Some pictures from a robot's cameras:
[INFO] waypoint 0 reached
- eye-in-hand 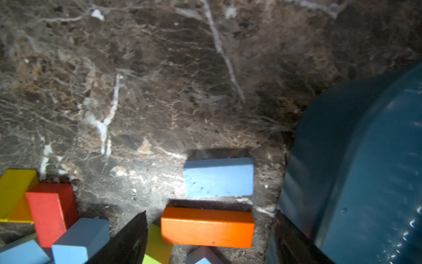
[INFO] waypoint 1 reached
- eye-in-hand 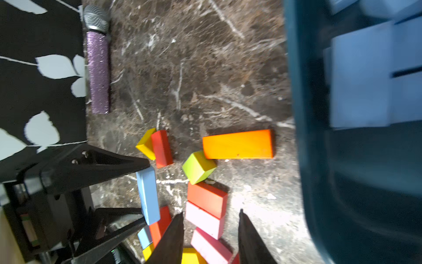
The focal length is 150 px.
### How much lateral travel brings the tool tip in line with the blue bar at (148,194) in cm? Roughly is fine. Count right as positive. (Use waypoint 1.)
-7

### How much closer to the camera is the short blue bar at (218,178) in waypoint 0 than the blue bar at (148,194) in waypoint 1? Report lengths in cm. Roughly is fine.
3

